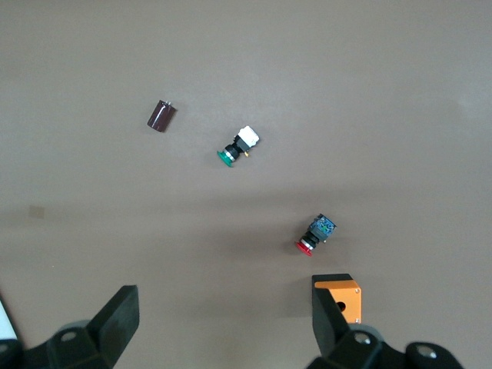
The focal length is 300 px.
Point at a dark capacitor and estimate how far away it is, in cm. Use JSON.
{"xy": [161, 117], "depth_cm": 53.6}
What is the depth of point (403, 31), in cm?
52.8
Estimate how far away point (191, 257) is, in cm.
59.5
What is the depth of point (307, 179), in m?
0.569
